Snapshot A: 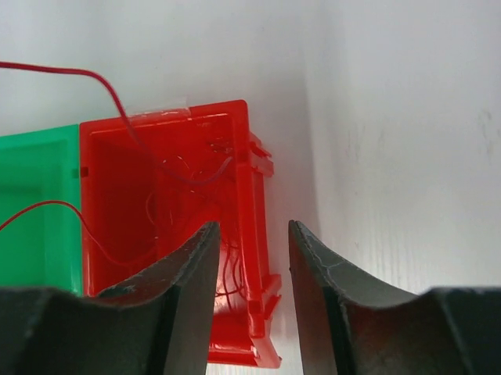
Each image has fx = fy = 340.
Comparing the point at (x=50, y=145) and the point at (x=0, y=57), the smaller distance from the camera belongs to the point at (x=50, y=145).
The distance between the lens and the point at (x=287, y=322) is 26 centimetres.
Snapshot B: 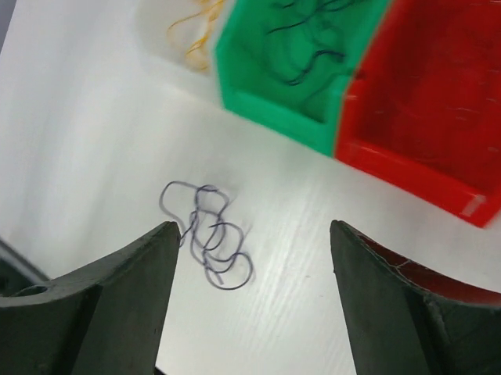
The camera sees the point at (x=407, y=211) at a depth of 28 centimetres.
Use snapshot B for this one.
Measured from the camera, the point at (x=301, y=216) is 32 centimetres away.
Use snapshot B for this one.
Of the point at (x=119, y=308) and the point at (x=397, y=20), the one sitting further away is the point at (x=397, y=20).
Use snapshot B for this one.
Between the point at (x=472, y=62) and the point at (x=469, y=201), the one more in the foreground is the point at (x=469, y=201).
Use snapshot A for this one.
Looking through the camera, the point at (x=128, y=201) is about 26 centimetres away.
